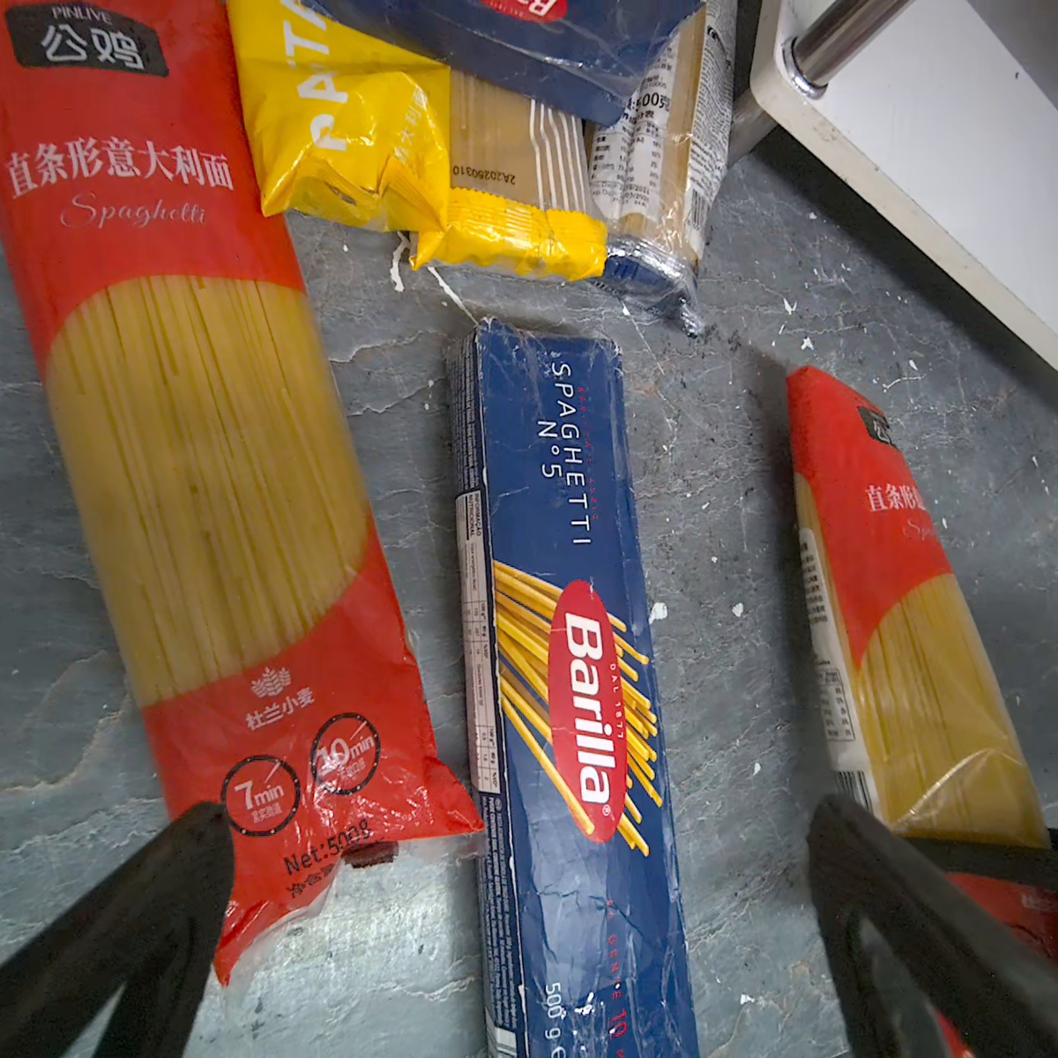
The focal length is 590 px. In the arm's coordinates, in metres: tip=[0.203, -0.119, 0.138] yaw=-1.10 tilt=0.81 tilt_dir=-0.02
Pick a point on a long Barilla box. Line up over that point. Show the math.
Long Barilla box: at (585, 945)
Where the gripper would land: (378, 755)
Offset right in the picture ≈ 0.072 m
Offset up in the picture ≈ -0.061 m
Picture right, in the arm's axes = (cos(yaw), sin(yaw)) = (cos(-1.10), sin(-1.10)) = (0.454, -0.891)
Picture up, in the arm's axes = (-sin(yaw), cos(yaw)) = (0.891, 0.454)
Move = offset right × picture right + offset up × picture up = 0.072 × (0.454, -0.891) + (-0.061) × (0.891, 0.454) = (-0.022, -0.092) m
New position = tip + move = (0.203, -0.119) + (-0.022, -0.092) = (0.181, -0.211) m
Length of the move = √((-0.022)² + (-0.092)²) = 0.095 m
Already lined up (within 0.02 m)? 0.095 ≥ 0.02, so no
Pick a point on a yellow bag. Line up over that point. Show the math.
Yellow bag: at (344, 100)
Where the gripper would land: (378, 755)
Offset right in the picture ≈ -0.024 m
Offset up in the picture ≈ 0.195 m
Picture right, in the arm's axes = (cos(yaw), sin(yaw)) = (cos(-1.10), sin(-1.10)) = (0.454, -0.891)
Picture up, in the arm's axes = (-sin(yaw), cos(yaw)) = (0.891, 0.454)
Move = offset right × picture right + offset up × picture up = -0.024 × (0.454, -0.891) + 0.195 × (0.891, 0.454) = (0.163, 0.110) m
New position = tip + move = (0.203, -0.119) + (0.163, 0.110) = (0.366, -0.009) m
Length of the move = √(0.163² + 0.110²) = 0.197 m
Already lined up (within 0.02 m)? 0.197 ≥ 0.02, so no
